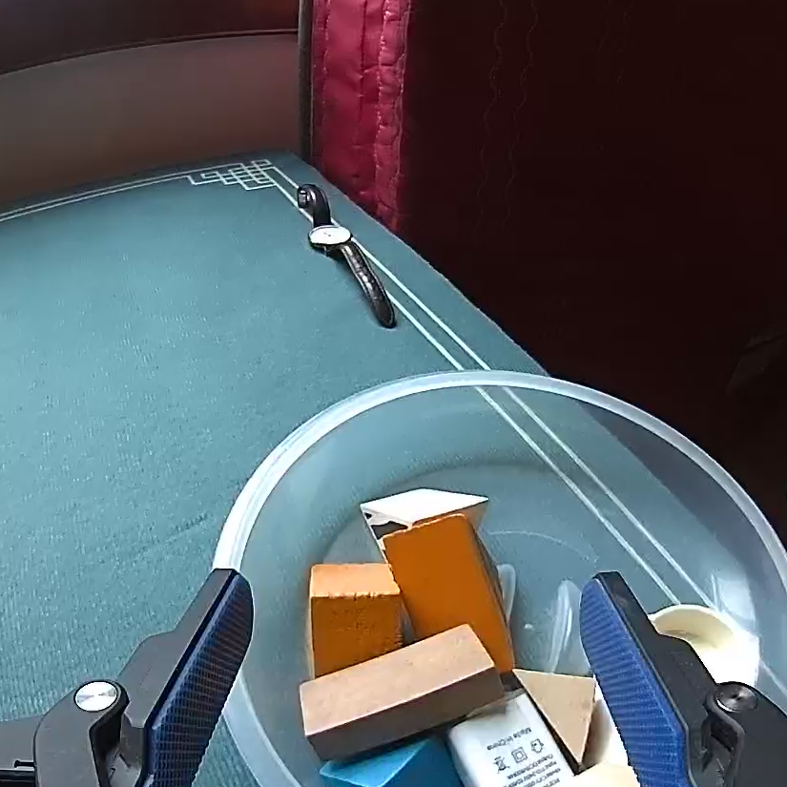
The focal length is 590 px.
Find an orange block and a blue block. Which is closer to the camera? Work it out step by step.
Orange block: pixel (445, 575), depth ≈ 18.9 cm
Blue block: pixel (408, 786), depth ≈ 14.9 cm
Comparison: 14.9 < 18.9
Closer: blue block
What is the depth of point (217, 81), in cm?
50.3
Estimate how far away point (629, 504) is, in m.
0.27
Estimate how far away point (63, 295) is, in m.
0.33
